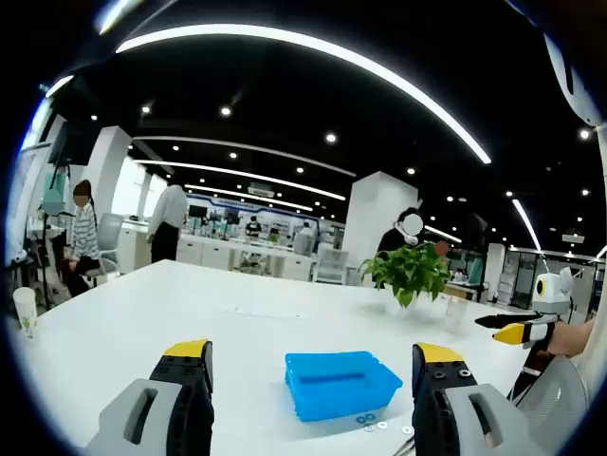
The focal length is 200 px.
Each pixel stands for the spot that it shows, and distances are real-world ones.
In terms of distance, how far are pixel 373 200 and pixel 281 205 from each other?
2821mm

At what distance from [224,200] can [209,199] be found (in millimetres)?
512

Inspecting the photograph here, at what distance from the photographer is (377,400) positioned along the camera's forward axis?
23.0cm

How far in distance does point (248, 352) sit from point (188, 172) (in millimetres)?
6412

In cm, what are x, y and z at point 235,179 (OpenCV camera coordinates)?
(-226.5, -196.0, 515.2)

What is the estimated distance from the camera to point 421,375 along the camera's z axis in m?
0.069

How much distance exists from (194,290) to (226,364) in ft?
1.412

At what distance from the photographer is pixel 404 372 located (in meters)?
0.347

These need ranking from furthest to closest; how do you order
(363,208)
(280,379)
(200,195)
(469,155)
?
(200,195), (363,208), (469,155), (280,379)

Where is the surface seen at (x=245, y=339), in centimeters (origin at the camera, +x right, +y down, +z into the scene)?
(-16.0, 21.0, 40.4)

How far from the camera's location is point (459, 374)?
0.184 ft

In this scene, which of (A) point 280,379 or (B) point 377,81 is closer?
(A) point 280,379

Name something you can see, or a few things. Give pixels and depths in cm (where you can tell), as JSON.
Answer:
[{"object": "container", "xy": [340, 383], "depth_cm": 30.1}, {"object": "table", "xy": [143, 314]}]

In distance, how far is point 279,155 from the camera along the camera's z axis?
3.828 m

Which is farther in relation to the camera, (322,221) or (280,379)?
(322,221)

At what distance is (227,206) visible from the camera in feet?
17.146

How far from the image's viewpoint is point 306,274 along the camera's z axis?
292.4cm

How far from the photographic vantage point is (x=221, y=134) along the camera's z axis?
118.24 inches
